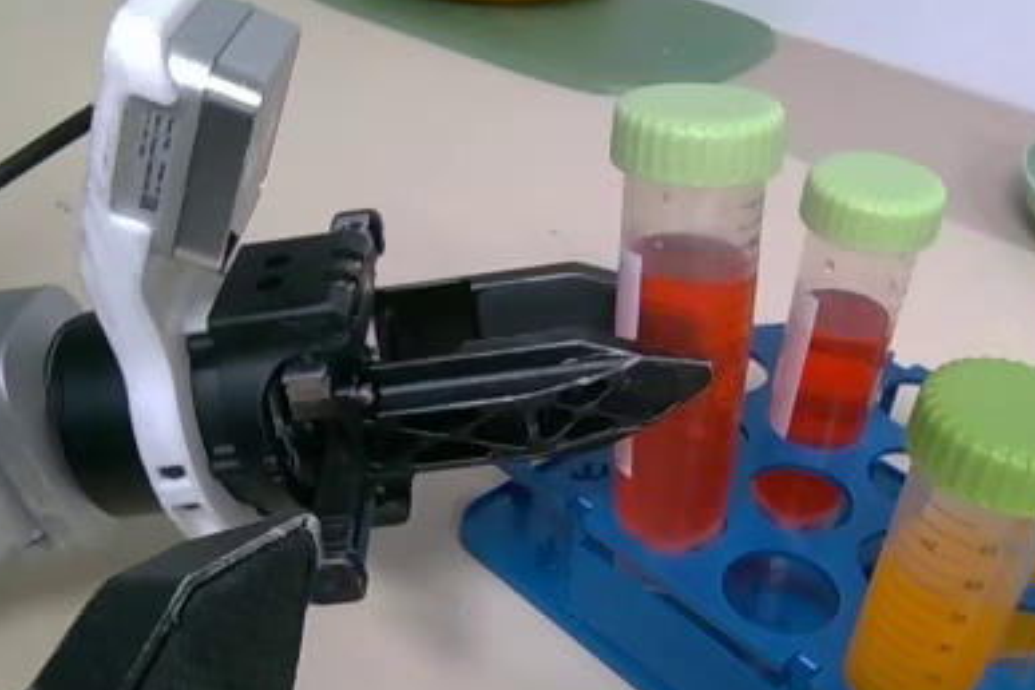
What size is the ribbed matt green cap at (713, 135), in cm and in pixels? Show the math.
Real span ≈ 3.3 cm
Endpoints: (613, 135), (784, 135)
Span in pixels = 784 - 613 = 171 px
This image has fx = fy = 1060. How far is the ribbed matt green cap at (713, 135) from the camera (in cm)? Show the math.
Distance = focal length · real span / span in pixels = 1060 · 3.3 / 171 = 20.5 cm
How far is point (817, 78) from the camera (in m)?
0.661
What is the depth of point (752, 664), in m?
0.242
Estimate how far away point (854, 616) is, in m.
0.241
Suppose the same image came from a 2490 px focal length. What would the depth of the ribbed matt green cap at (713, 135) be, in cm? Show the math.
Distance = focal length · real span / span in pixels = 2490 · 3.3 / 171 = 48.1 cm
